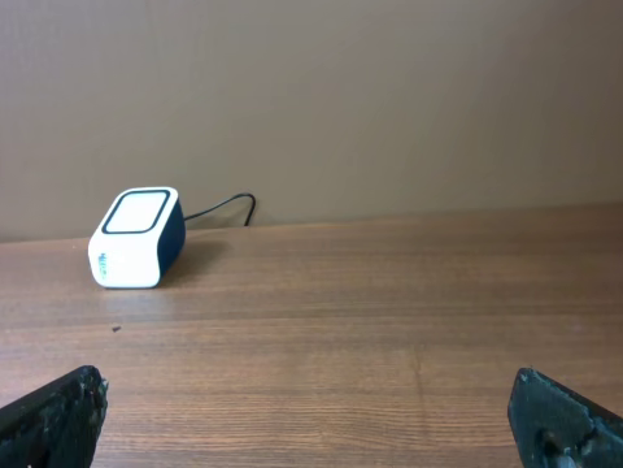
farther target (the spot at pixel (x=31, y=268), the spot at pixel (x=412, y=287)): The spot at pixel (x=31, y=268)
the spot at pixel (x=197, y=246) observed depth: 23.6 inches
direct distance the spot at pixel (x=308, y=369)–the spot at pixel (x=120, y=310): 9.4 inches
deeper of the spot at pixel (x=14, y=211) and the spot at pixel (x=308, y=369): The spot at pixel (x=14, y=211)
